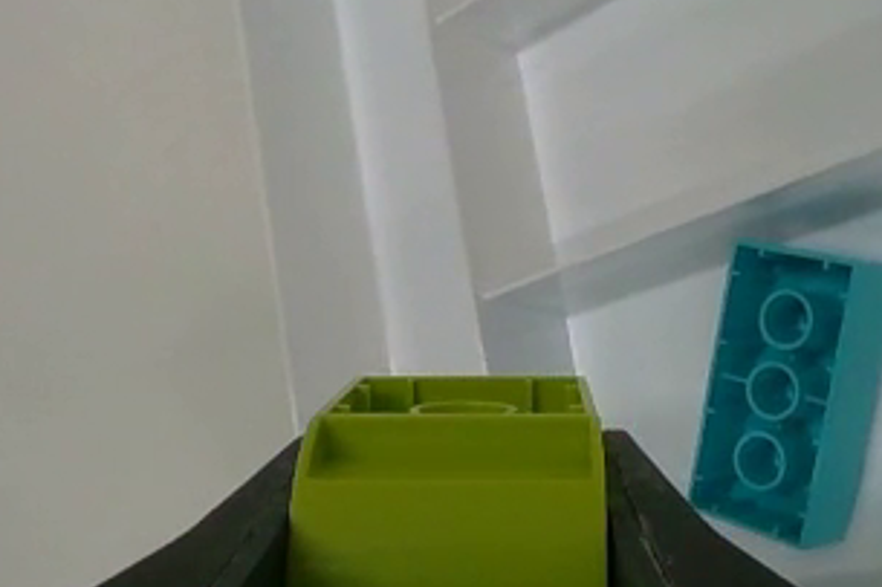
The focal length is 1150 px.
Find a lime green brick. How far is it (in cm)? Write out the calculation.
Location: (446, 516)
Edges: (293, 507), (602, 507)
Apparent size = 602 − 293 = 309 px
True size ≈ 3.1 cm
Depth = focal length × true size ÷ apparent size = 1150 × 3.1 ÷ 309 = 11.5 cm
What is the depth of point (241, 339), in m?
0.449
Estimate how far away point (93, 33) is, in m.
0.549
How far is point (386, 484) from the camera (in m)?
0.116
